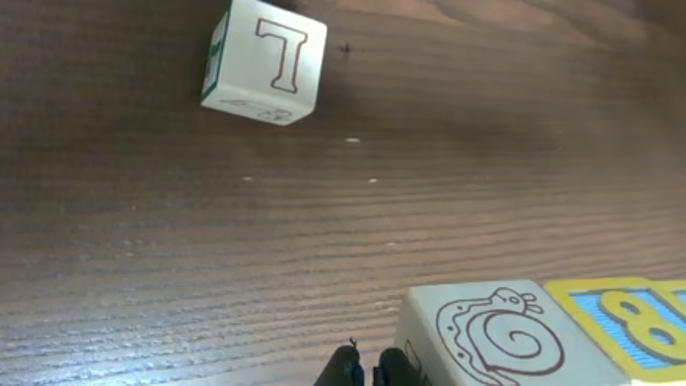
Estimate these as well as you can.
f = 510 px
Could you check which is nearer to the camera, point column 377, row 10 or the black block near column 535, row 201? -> The camera can't see the black block from here.
